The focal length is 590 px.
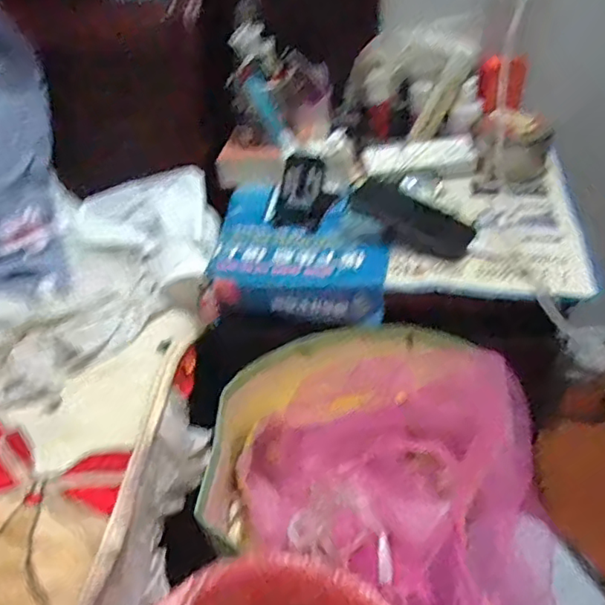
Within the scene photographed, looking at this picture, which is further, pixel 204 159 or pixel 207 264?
pixel 204 159

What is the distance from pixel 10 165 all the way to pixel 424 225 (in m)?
0.586

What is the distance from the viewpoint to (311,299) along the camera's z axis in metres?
0.713

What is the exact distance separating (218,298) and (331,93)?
1.370 ft

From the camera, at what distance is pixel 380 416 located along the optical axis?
665 mm

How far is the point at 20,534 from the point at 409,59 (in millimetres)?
783

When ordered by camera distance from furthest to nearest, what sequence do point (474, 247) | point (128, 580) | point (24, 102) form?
1. point (24, 102)
2. point (474, 247)
3. point (128, 580)

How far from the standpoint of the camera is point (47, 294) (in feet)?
2.549

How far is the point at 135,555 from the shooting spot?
2.083 feet

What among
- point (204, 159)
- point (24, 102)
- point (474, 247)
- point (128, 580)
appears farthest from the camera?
point (204, 159)

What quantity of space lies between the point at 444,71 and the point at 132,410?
2.145 feet

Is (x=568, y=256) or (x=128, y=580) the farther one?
(x=568, y=256)

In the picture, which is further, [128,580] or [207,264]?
[207,264]

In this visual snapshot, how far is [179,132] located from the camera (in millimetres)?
927

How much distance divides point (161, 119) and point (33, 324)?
1.242ft

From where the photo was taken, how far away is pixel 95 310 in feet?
2.479

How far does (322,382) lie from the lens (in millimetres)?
686

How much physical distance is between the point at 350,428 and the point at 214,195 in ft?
1.467

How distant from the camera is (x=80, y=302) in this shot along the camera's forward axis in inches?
29.86

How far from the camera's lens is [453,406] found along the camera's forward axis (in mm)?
646

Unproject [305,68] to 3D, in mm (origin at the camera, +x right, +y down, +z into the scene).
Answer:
(5, -368, 918)

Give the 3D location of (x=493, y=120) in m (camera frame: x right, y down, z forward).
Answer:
(0.273, -0.261, 0.838)

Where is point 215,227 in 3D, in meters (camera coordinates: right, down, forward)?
(-0.121, -0.104, 0.819)
